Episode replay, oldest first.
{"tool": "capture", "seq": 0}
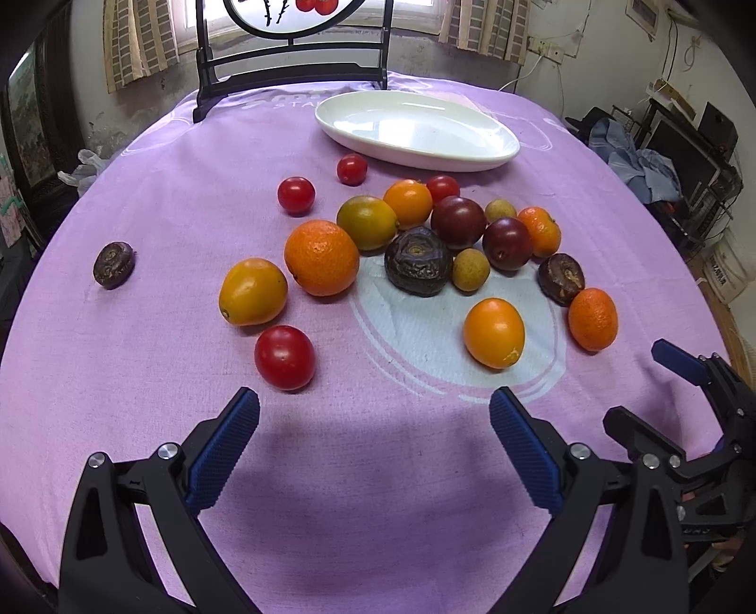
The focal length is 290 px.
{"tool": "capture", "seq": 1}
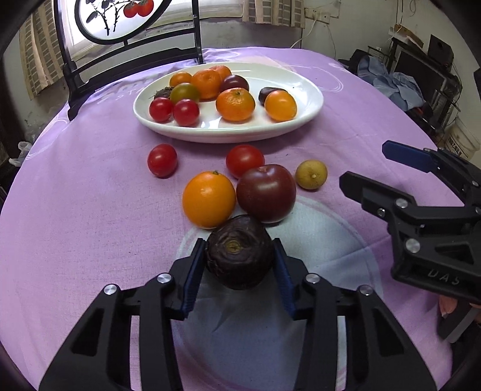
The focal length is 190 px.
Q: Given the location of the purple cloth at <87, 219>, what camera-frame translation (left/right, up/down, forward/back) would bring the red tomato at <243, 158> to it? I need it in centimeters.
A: Left by 14.9 centimeters; down by 5.1 centimeters; back by 0.6 centimeters
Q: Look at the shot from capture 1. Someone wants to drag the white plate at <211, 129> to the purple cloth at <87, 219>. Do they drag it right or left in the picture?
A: Left
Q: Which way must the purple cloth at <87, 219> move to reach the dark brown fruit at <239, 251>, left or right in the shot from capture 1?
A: Right
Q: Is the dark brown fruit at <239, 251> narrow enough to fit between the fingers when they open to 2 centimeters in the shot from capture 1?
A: No
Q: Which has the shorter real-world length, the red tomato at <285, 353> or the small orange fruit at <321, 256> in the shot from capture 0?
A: The red tomato
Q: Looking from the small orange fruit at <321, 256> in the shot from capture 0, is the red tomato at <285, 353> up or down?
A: Down
